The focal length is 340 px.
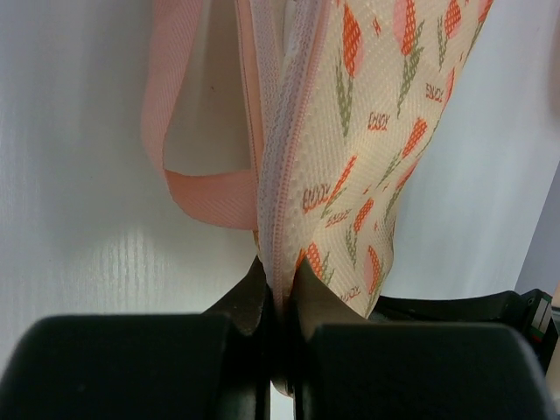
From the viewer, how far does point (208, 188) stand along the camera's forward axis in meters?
0.155

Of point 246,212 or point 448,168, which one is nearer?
point 246,212

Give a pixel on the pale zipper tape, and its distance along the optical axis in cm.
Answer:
[278, 175], 9.9 cm

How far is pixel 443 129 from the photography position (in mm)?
302

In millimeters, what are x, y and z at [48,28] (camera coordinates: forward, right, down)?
(115, -80, -62)

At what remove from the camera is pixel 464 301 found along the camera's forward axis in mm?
214

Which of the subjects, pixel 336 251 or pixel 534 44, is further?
pixel 534 44

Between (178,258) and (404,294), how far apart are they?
0.848ft

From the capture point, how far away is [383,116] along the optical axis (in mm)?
157

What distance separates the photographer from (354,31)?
12.6 centimetres

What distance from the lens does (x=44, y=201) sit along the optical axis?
129 mm

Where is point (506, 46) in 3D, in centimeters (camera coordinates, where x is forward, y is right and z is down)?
(33.4, 21.8, -16.2)

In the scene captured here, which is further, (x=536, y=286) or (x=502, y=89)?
(x=536, y=286)

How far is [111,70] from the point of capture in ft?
0.426

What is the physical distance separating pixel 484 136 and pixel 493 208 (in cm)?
12.9

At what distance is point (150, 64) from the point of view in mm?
136

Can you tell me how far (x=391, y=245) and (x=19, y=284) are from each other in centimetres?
21.6

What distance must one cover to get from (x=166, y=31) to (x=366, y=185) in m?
0.113
